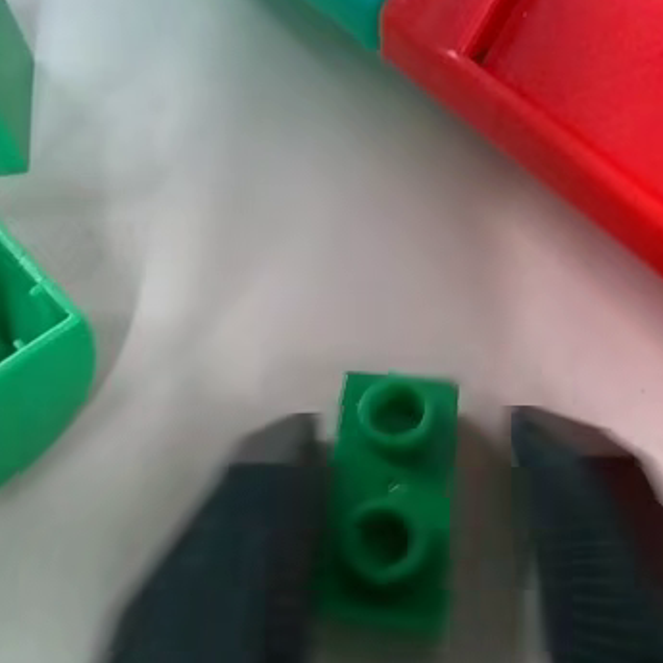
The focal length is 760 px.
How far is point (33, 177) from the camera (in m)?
0.131
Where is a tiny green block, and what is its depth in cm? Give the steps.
Location: (392, 500)
Edges: (379, 629), (407, 375)
Apparent size = √((407 - 379)² + (629 - 375)²) = 256 px
Physical size ≈ 3.1 cm
Distance from the camera = focal length · physical size / apparent size = 760 · 3.1 / 256 = 9.2 cm
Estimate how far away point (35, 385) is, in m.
0.095
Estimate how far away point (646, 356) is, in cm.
11.0
